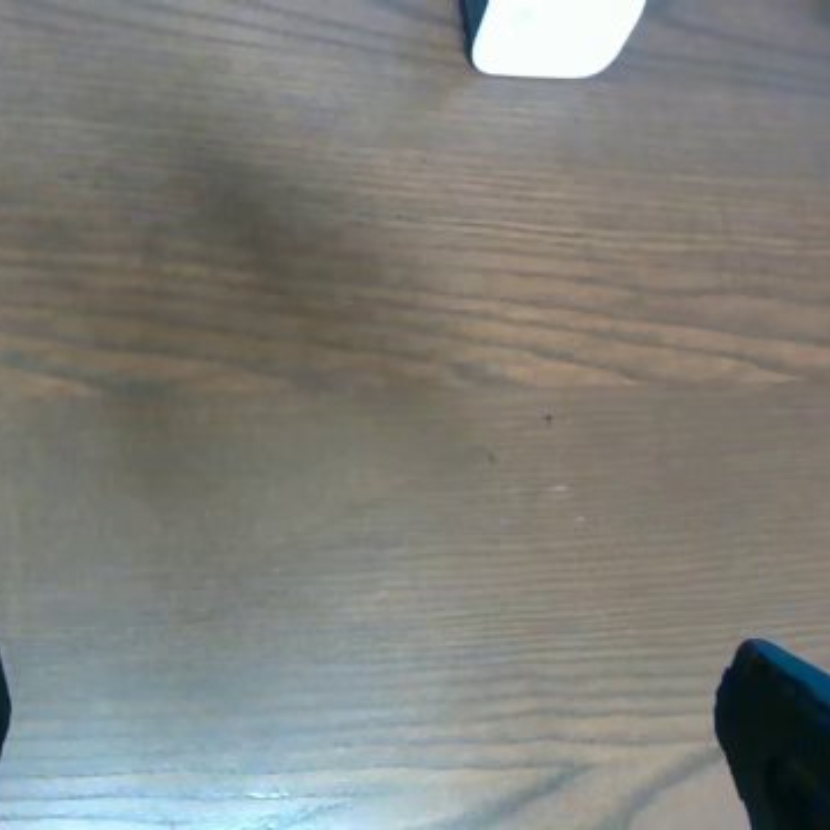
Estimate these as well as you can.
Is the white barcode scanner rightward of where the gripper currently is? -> Yes
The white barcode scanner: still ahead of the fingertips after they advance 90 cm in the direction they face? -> No
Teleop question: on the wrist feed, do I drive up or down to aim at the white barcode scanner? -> Up
